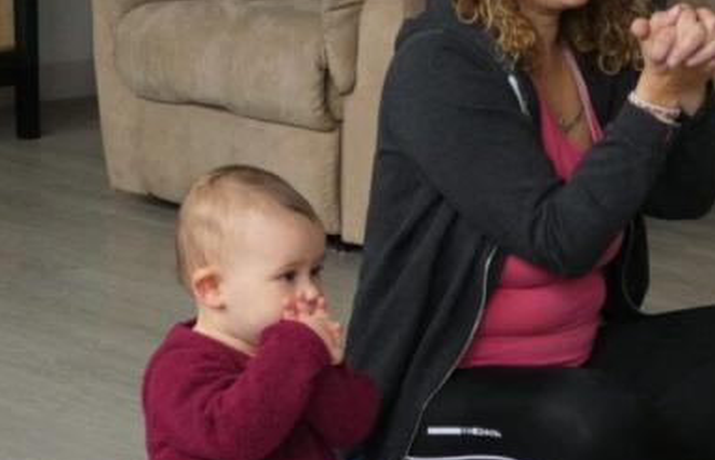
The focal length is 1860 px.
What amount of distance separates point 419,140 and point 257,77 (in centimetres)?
148

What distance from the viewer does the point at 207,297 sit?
1.77m

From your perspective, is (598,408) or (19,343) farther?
(19,343)

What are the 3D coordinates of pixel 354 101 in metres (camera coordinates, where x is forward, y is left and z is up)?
(3.40, 0.00, 0.23)

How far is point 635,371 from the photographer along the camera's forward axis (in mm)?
2239

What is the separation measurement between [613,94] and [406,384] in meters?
0.44

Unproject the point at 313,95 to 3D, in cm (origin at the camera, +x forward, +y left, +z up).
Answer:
(342, 8, 25)

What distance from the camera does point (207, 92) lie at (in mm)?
3623

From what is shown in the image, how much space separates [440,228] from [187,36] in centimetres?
168

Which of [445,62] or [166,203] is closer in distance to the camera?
[445,62]

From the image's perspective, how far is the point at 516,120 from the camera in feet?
6.72

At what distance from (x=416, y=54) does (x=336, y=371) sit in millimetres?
455

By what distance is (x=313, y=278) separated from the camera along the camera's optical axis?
180 cm

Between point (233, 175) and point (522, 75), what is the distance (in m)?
0.46

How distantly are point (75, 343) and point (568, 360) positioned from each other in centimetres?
101

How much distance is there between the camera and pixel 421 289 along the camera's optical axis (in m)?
2.08

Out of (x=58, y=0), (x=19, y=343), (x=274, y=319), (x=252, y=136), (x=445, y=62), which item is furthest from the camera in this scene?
(x=58, y=0)

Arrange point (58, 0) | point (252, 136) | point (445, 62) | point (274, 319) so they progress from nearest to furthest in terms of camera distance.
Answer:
1. point (274, 319)
2. point (445, 62)
3. point (252, 136)
4. point (58, 0)

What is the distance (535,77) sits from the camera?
2.16 metres

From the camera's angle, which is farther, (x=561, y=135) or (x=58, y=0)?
(x=58, y=0)

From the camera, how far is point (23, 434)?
2529 millimetres

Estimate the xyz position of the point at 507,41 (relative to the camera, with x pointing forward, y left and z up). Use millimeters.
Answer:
(2083, -168, 211)

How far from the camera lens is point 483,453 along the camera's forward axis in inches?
81.2
